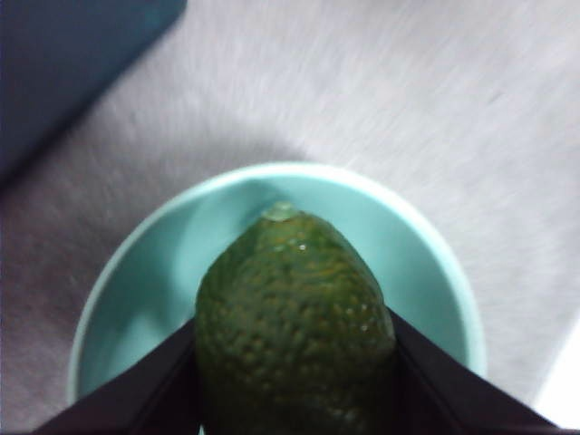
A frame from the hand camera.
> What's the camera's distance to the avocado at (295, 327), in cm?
around 8.7 cm
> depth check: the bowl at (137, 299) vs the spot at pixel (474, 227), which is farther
the spot at pixel (474, 227)
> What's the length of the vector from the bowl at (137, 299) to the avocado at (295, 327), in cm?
around 6.5 cm
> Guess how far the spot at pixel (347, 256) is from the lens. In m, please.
around 0.104 m
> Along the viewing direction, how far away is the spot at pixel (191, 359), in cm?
around 9.4 cm
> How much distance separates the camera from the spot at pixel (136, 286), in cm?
around 12.6 cm
